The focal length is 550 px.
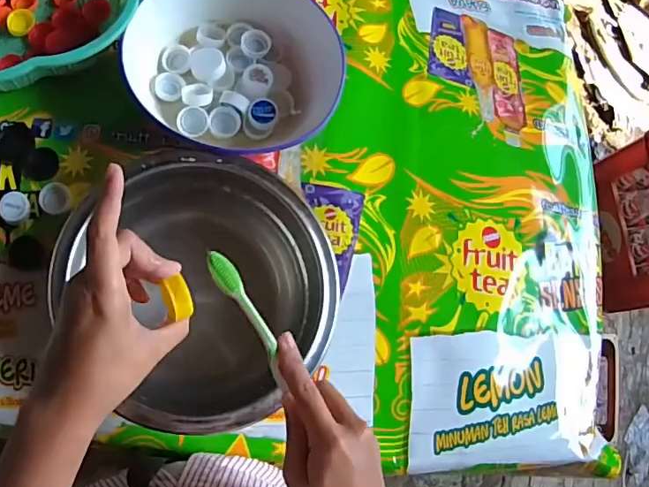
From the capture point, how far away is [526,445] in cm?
53.8

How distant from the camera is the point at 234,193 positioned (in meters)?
0.469

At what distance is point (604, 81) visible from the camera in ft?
5.606

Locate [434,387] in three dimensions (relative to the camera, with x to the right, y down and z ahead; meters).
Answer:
(0.112, 0.138, 0.517)

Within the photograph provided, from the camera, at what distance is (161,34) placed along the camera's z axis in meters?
0.499

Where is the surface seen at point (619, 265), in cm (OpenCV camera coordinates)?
(52.3, 3.0, 85.3)

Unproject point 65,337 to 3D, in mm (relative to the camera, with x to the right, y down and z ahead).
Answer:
(-139, 50, 267)

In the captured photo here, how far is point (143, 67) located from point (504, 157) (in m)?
0.408

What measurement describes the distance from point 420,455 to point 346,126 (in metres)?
0.341

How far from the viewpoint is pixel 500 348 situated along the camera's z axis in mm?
546

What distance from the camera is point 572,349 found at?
1.905 ft

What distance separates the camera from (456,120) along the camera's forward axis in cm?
60.5

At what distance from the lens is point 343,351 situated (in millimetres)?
502

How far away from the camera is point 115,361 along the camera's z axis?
0.278 metres
